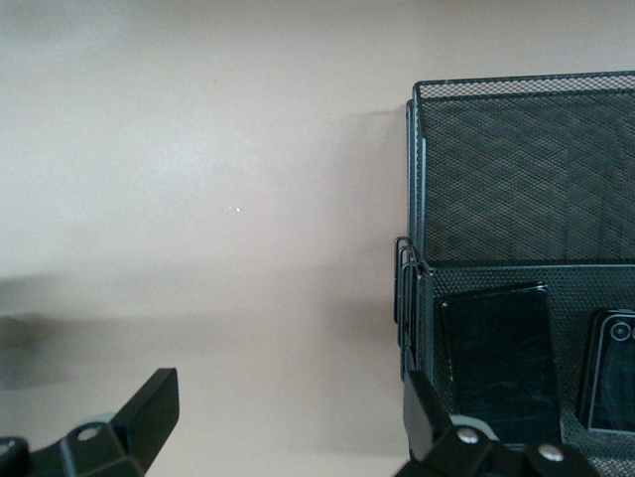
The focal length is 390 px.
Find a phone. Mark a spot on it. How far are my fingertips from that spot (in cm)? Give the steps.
Where the fingertips would meet: pixel (294, 380), depth ≈ 16.4 cm
Phone: pixel (497, 328), depth ≈ 25.6 cm
Forward = object depth − fingertip depth = 25.6 − 16.4 = 9.2 cm
Right of the fingertips ≈ 13.0 cm
Down from the fingertips ≈ -0.1 cm
Total distance = √(forward² + right² + down²) = √(9.2² + 13.0² + (-0.1)²) = 15.9 cm
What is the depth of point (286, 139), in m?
0.393
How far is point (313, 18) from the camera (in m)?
0.375
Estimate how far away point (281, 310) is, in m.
0.417
